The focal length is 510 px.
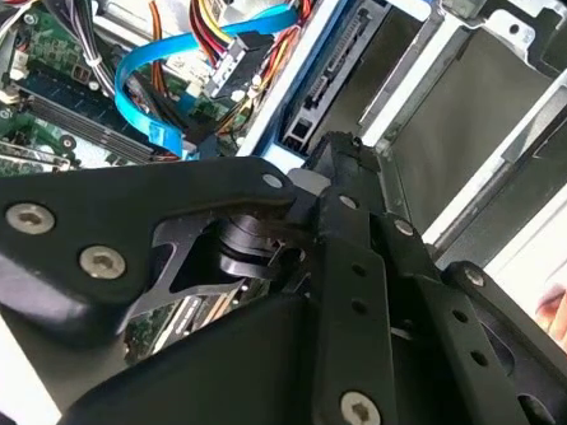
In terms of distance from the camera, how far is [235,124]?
0.290m

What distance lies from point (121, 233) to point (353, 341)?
0.127ft

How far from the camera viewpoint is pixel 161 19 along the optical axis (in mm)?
323

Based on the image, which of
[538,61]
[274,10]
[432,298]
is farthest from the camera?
[274,10]

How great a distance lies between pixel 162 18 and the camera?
12.71 inches

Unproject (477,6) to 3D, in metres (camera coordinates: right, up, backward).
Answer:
(0.066, 0.070, -0.166)

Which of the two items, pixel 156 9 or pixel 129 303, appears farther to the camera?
pixel 156 9

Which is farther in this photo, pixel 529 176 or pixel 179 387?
pixel 529 176

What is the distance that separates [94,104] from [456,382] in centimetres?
30.5

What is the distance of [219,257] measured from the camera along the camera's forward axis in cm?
11.0

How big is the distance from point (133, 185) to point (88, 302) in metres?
0.029

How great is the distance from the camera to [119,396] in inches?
2.34

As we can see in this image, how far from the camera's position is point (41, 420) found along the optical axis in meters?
0.064

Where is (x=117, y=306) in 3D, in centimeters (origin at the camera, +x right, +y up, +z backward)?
(-2.2, -1.2, -6.9)

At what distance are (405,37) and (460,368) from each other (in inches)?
4.98

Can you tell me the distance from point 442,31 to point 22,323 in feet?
0.503

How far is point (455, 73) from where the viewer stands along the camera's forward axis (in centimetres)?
29.9

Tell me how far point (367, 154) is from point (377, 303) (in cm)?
7.8

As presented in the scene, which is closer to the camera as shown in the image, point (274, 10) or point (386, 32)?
point (386, 32)

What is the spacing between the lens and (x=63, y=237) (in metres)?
0.073

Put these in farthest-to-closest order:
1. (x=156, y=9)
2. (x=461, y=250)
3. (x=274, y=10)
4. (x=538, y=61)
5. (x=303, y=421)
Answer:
(x=156, y=9) → (x=274, y=10) → (x=461, y=250) → (x=538, y=61) → (x=303, y=421)

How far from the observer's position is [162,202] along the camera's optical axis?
9.0 cm

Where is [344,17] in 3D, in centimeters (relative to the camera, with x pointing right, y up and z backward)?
(2.2, 7.0, -17.8)
